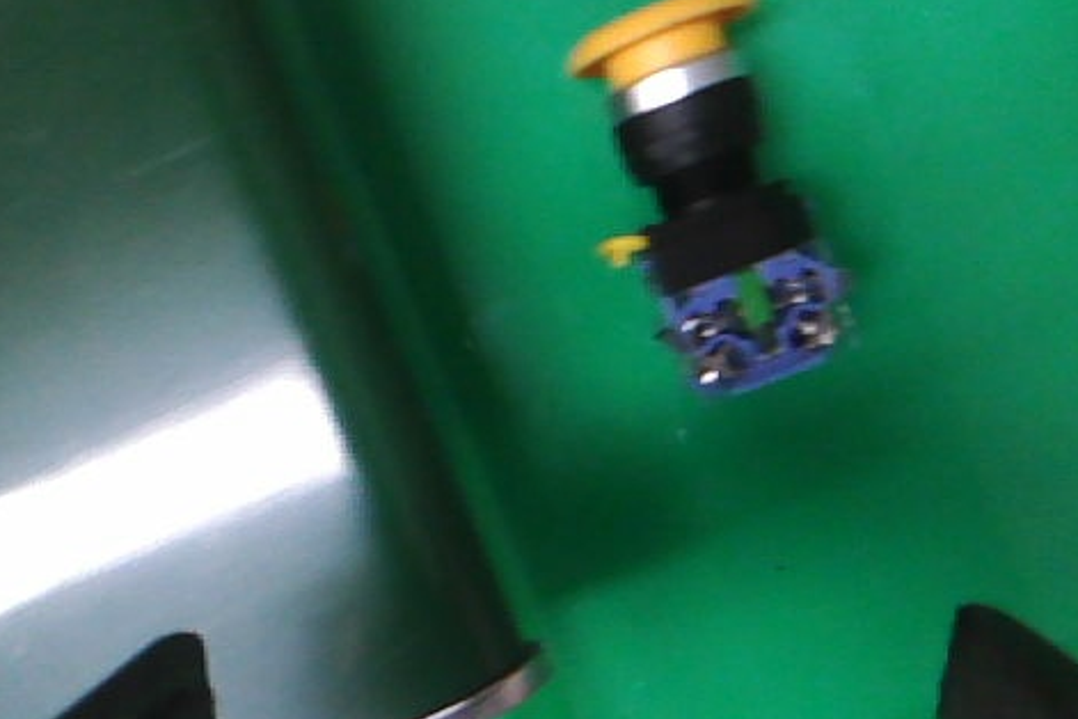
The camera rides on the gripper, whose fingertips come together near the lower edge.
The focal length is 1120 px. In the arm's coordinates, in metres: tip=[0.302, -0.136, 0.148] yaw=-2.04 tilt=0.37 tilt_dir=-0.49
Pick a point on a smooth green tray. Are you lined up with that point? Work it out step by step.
Smooth green tray: pixel (1037, 88)
Going straight down, the gripper lands at: (586, 552)
Gap right in the picture ≈ 0.101 m
Gap up in the picture ≈ 0.100 m
Picture right, in the arm's axes = (cos(yaw), sin(yaw)) = (cos(-2.04), sin(-2.04)) = (-0.452, -0.892)
Picture up, in the arm's axes = (-sin(yaw), cos(yaw)) = (0.892, -0.452)
Move = gap right × picture right + gap up × picture up = 0.101 × (-0.452, -0.892) + 0.100 × (0.892, -0.452) = (0.044, -0.135) m
Target = tip + move = (0.302, -0.136) + (0.044, -0.135) = (0.346, -0.271) m
Length of the move = √(0.044² + (-0.135)²) = 0.142 m
Lined up (within 0.02 m)? 0.142 ≥ 0.02, so no
